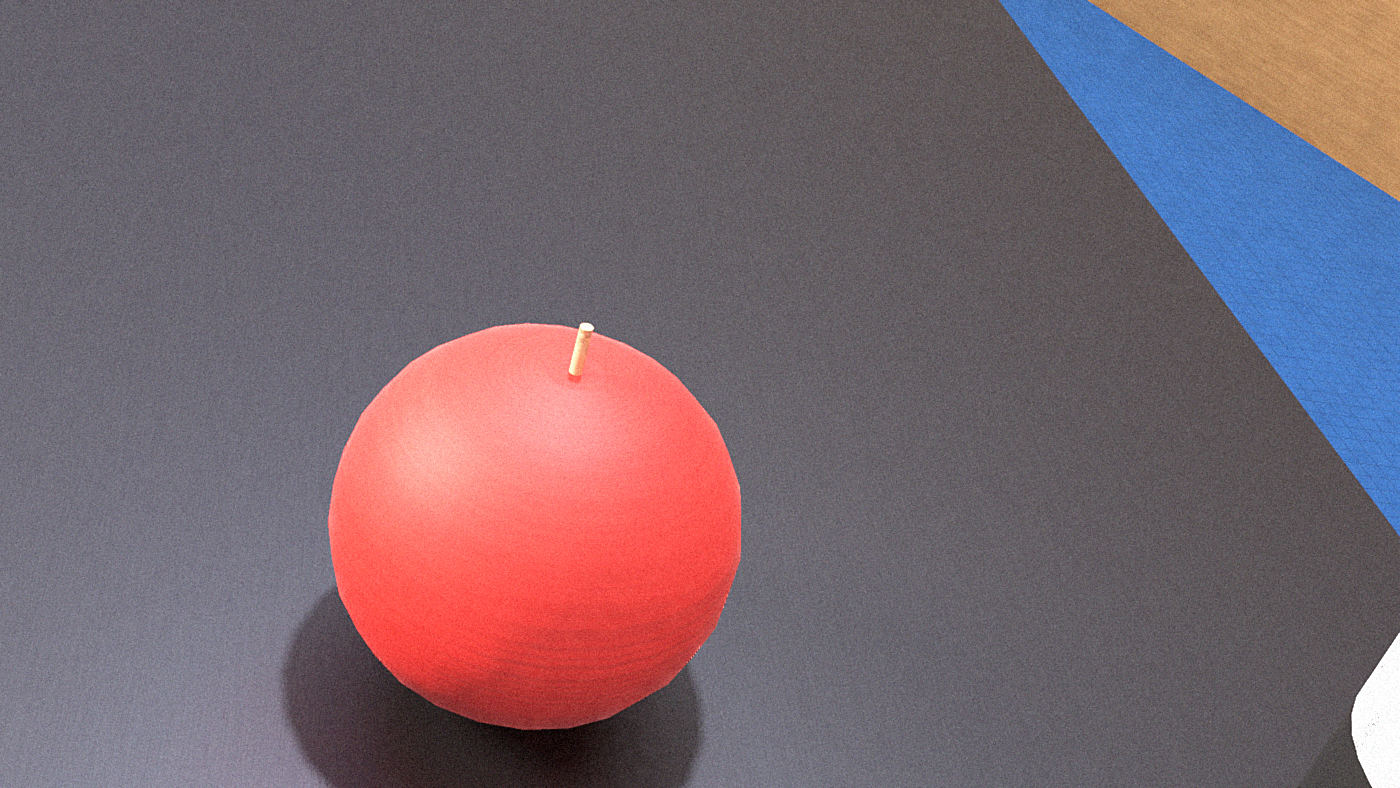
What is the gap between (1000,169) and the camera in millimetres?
618

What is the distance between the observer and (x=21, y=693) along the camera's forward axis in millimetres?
300

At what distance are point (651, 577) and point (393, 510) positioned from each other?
48mm

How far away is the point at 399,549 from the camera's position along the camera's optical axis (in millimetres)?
283

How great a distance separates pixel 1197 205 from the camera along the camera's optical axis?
120.11 inches

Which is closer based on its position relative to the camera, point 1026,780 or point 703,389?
point 1026,780

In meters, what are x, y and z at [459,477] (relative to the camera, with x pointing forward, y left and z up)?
(0.280, 0.043, -0.015)

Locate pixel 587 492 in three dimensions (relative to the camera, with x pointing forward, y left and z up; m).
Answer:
(0.281, 0.020, -0.017)

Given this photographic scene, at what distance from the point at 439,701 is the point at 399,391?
0.194ft

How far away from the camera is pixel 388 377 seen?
409 millimetres

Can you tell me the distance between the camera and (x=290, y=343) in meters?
0.411

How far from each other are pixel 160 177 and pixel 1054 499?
0.272 metres

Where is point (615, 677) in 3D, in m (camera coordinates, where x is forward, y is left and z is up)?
(0.292, 0.016, -0.052)

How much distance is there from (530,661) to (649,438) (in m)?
0.046

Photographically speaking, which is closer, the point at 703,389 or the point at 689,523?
the point at 689,523

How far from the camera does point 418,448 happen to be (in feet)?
0.938

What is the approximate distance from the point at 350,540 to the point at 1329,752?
0.677 feet

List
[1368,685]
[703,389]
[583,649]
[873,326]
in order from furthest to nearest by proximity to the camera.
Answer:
[873,326]
[703,389]
[1368,685]
[583,649]

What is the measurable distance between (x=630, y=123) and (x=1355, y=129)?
321.1 centimetres

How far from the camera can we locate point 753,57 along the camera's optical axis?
64.9 centimetres

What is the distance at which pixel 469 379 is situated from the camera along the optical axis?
0.961ft

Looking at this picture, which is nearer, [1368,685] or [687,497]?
[687,497]

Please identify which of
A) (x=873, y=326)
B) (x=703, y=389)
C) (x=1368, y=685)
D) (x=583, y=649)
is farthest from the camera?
(x=873, y=326)
